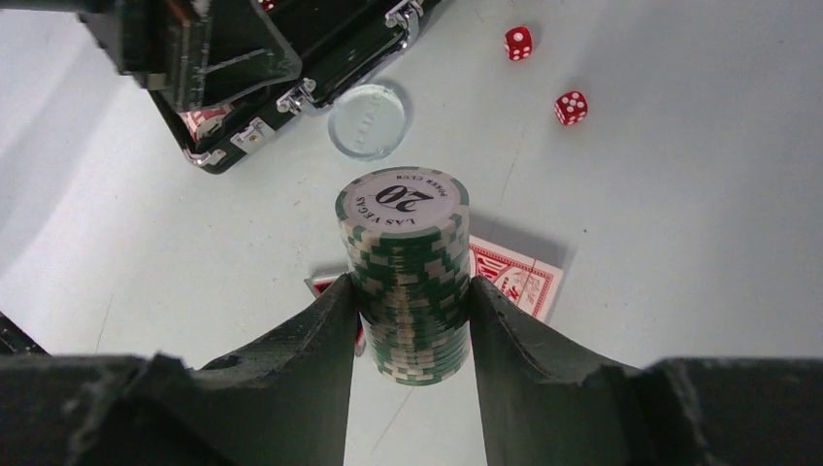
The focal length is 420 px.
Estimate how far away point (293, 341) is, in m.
0.09
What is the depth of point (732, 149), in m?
0.28
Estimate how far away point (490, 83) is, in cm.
32.5
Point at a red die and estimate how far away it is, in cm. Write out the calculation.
Position in the image: (518, 36)
Endpoints: (513, 28), (523, 58)
Apparent span = sqrt((523 - 513)^2 + (58 - 28)^2) = 32 px
Physical span ≈ 2.3 cm
Distance from the camera = focal length * physical span / apparent span = 420 * 2.3 / 32 = 30.2 cm
